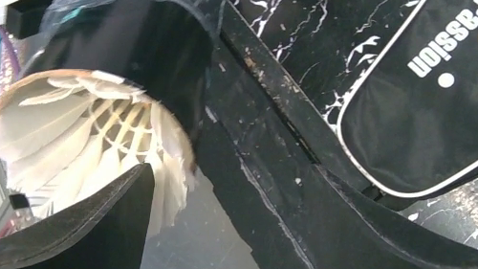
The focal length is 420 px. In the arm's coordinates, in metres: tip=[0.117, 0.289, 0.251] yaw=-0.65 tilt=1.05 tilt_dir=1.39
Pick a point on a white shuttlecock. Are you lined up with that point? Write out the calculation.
White shuttlecock: at (81, 124)
Where the gripper would land if it went straight down: (228, 174)
Error right in the image ≈ -0.031 m
Error up in the image ≈ 0.018 m
Image right, in the arm's axes = (cos(yaw), sin(yaw)) = (cos(-0.65), sin(-0.65)) = (0.796, -0.605)
Image up, in the arm's axes = (-sin(yaw), cos(yaw)) = (0.605, 0.796)
Move = error right * image right + error up * image up = -0.031 * (0.796, -0.605) + 0.018 * (0.605, 0.796) = (-0.014, 0.033) m
New position = tip + move = (0.117, 0.289) + (-0.014, 0.033) = (0.103, 0.322) m
Length of the move = sqrt((-0.014)^2 + 0.033^2) = 0.036 m
Lined up (within 0.02 m)? 0.036 >= 0.02, so no
